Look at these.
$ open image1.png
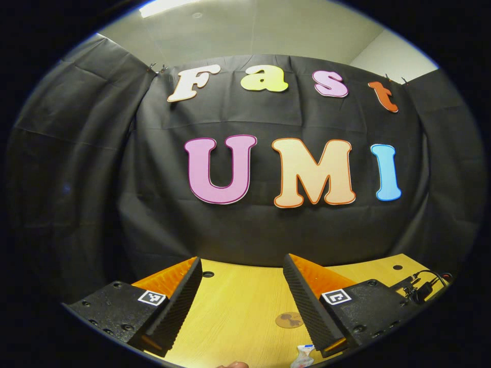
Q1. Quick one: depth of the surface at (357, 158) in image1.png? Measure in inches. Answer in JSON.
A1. {"value_in": 23.0}

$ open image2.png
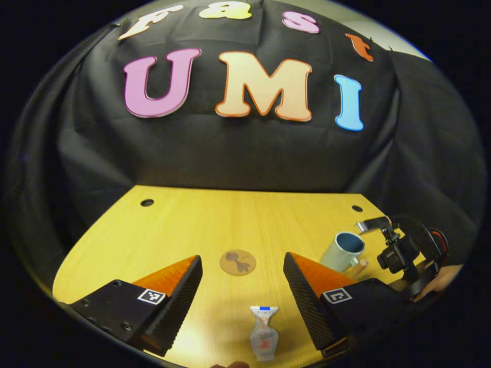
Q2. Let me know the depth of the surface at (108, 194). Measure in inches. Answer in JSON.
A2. {"value_in": 21.7}

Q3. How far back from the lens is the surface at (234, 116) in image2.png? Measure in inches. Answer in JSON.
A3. {"value_in": 20.7}

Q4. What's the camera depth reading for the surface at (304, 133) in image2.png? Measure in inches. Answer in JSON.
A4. {"value_in": 23.0}

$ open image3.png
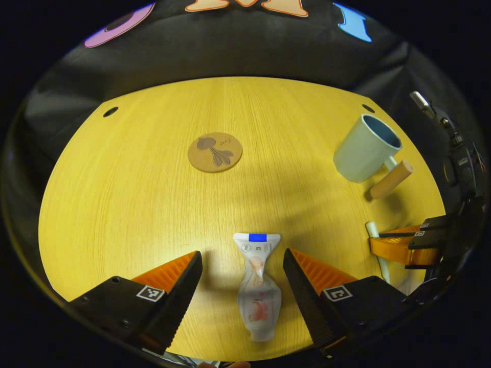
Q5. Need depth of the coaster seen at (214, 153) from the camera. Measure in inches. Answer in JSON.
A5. {"value_in": 9.7}

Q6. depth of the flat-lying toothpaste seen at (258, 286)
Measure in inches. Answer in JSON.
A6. {"value_in": 5.2}

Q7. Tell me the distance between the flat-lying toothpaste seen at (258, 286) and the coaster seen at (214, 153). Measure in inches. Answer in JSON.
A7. {"value_in": 8.4}

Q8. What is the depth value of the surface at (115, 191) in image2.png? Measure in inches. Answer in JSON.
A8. {"value_in": 22.1}

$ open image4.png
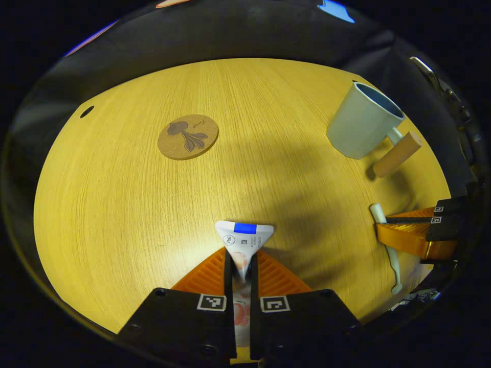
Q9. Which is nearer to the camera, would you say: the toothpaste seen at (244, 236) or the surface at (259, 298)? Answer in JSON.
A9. {"value": "surface at (259, 298)"}

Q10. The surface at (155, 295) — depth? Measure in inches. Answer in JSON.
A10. {"value_in": 2.3}

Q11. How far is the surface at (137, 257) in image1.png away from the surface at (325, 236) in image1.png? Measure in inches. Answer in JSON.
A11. {"value_in": 36.7}

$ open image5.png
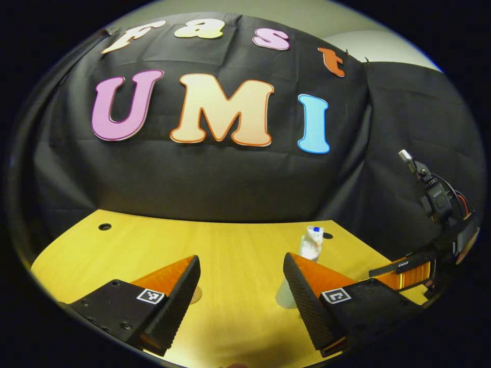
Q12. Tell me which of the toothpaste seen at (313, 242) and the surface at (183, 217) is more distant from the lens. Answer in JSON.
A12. {"value": "surface at (183, 217)"}

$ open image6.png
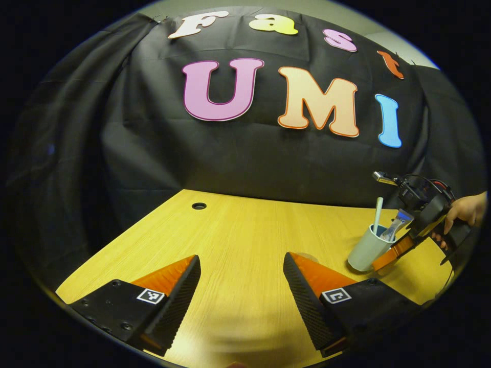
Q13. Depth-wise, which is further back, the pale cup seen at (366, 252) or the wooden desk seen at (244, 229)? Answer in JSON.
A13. {"value": "wooden desk"}

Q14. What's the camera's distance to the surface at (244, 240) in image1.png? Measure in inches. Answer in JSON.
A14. {"value_in": 26.1}

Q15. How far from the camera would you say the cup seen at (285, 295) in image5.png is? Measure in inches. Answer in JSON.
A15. {"value_in": 9.3}

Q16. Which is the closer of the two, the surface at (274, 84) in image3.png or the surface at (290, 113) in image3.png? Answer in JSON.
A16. {"value": "surface at (290, 113) in image3.png"}

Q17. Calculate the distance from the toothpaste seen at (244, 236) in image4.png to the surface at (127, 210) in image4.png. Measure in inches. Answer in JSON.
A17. {"value_in": 5.7}

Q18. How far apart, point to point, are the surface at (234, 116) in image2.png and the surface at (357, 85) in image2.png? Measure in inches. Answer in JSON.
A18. {"value_in": 23.4}

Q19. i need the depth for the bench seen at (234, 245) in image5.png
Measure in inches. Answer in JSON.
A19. {"value_in": 19.3}

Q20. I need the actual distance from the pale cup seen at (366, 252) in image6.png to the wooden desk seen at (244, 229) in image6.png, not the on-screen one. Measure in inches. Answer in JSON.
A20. {"value_in": 13.4}

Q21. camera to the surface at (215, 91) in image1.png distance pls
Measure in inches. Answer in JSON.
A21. {"value_in": 28.6}

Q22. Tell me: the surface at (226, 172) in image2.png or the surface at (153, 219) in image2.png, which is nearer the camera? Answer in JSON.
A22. {"value": "surface at (153, 219) in image2.png"}

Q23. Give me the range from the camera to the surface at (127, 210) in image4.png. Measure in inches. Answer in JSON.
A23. {"value_in": 6.2}

